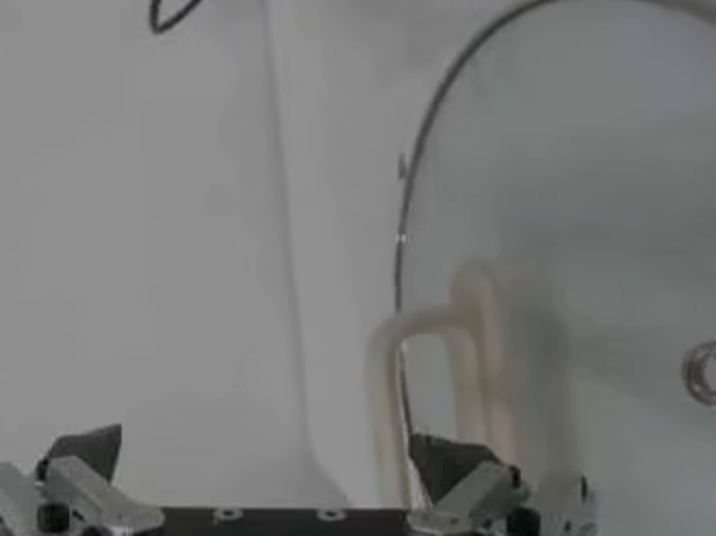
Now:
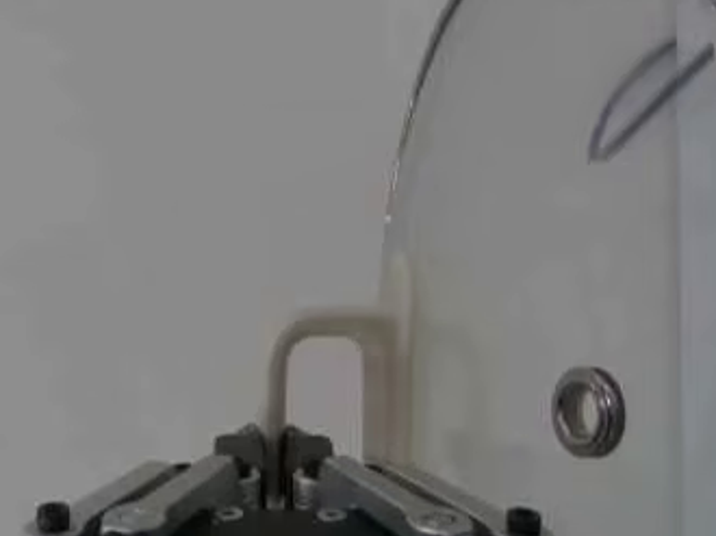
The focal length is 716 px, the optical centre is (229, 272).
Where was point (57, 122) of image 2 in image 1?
out of view
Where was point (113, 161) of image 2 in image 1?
out of view
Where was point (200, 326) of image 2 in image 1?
out of view
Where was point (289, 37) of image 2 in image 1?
out of view
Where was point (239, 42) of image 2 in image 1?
out of view
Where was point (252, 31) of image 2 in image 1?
out of view
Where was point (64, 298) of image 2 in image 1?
out of view
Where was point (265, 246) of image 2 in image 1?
out of view
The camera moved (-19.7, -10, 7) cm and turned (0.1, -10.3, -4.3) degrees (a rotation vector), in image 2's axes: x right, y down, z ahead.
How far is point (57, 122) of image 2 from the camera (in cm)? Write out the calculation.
Match in image 1: out of view, so can't triangulate
Estimated depth ≈ 57.0 cm
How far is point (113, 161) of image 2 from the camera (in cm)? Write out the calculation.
Match in image 1: out of view, so can't triangulate
Estimated depth ≈ 56.7 cm
